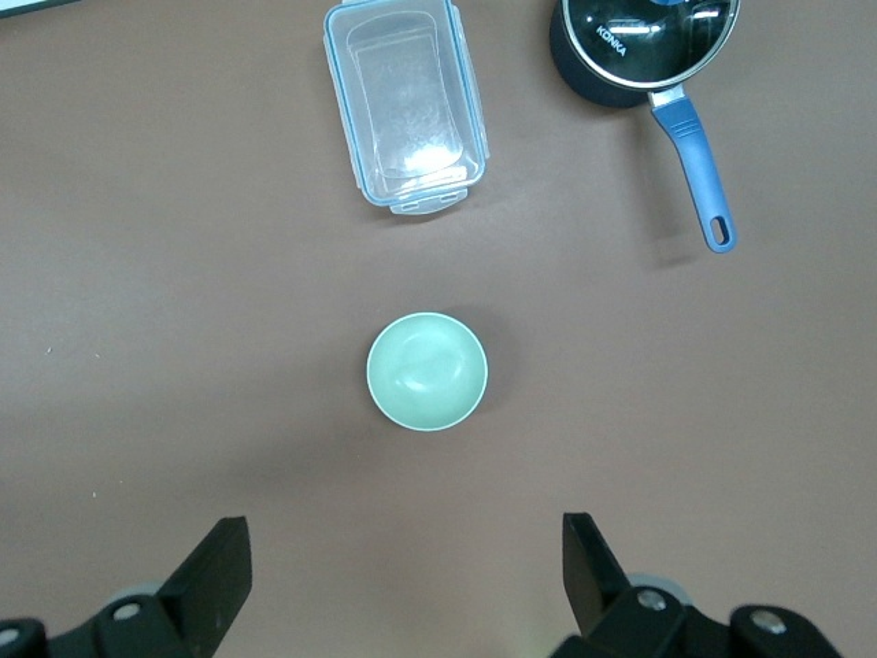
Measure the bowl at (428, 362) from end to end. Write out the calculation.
Actual size ≈ 13.9 cm
Endpoints: (366, 372), (487, 372)
Apparent size = 487 - 366 = 121 px
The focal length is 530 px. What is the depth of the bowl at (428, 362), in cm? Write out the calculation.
Distance from the camera = focal length · actual size / apparent size = 530 · 13.9 / 121 = 60.9 cm
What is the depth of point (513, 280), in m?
0.627
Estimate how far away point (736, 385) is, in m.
0.636
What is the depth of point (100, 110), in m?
0.604
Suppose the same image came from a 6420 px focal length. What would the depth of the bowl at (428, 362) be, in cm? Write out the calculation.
Distance from the camera = focal length · actual size / apparent size = 6420 · 13.9 / 121 = 737.5 cm
